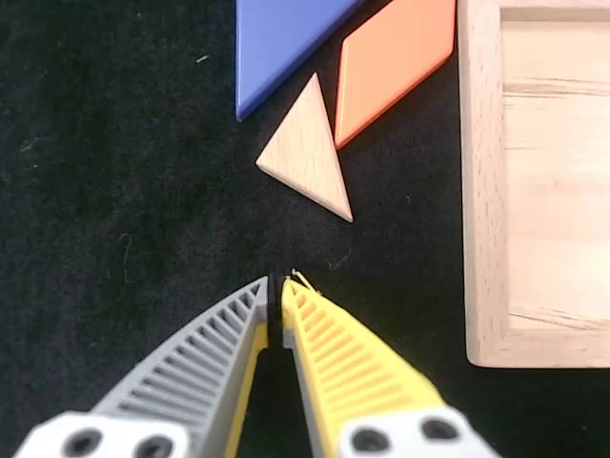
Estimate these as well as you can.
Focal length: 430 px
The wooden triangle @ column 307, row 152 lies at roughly 14.8 cm from the camera.
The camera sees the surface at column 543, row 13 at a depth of 15.3 cm.
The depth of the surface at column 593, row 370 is 13.8 cm.
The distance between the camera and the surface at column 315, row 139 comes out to 14.9 cm.
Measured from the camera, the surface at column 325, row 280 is 14.4 cm away.
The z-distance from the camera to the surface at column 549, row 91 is 15.0 cm.
